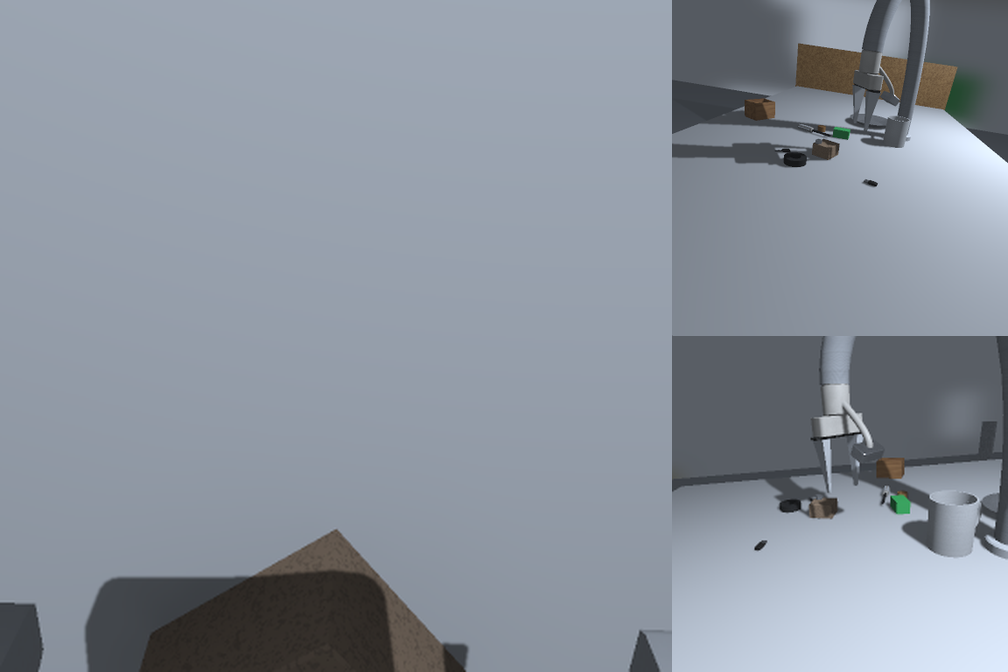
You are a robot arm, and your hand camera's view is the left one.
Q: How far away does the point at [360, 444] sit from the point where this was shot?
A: Around 21.3 cm
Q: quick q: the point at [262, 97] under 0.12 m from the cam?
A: No
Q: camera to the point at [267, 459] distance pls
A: Around 21.6 cm
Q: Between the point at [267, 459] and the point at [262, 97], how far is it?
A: Around 8.4 cm
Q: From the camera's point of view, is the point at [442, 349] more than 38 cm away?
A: No
